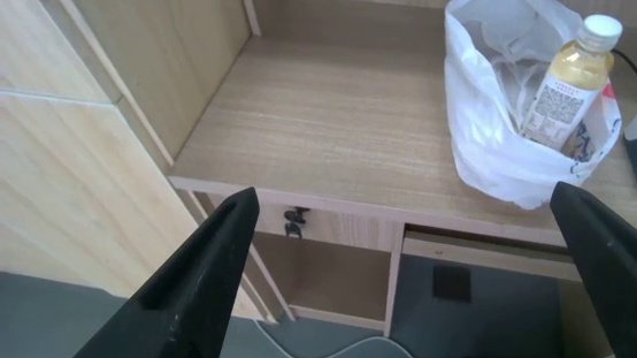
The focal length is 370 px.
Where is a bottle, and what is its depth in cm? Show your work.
Position in the image: (576, 78)
Endpoints: (550, 68), (599, 93)
Size in the image = √((599 − 550)² + (93 − 68)²) = 55 px
Actual size ≈ 5.9 cm
Depth = focal length × actual size / size in the image = 370 × 5.9 / 55 = 39.7 cm
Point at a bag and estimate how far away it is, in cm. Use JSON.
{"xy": [507, 35], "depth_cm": 56.9}
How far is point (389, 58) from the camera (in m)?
0.615
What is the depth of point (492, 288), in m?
1.121
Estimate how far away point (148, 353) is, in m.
0.070
